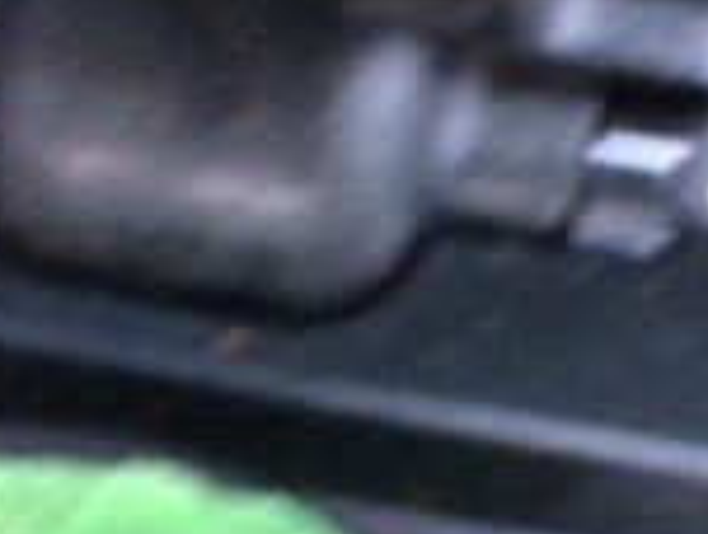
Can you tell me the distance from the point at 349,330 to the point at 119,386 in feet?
0.038

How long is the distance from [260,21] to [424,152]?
0.40 inches

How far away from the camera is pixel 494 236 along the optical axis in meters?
0.073

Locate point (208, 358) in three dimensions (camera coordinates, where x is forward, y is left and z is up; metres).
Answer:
(0.070, 0.007, -0.004)

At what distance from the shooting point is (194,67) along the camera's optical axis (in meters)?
0.069

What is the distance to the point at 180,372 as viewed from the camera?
7.1cm

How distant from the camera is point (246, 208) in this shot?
70mm

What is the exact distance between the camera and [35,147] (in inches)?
2.83

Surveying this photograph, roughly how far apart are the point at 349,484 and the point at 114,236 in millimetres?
17

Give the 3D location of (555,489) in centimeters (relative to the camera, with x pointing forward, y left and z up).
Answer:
(7.1, -1.0, -1.1)

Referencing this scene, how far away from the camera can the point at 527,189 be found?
0.073m

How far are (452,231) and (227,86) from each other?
13 mm

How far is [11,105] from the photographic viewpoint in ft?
0.237

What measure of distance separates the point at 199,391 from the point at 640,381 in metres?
0.022

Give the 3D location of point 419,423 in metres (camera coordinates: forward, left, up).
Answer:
(0.069, -0.003, -0.008)

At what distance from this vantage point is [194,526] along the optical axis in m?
0.065

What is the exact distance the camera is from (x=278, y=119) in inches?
2.73
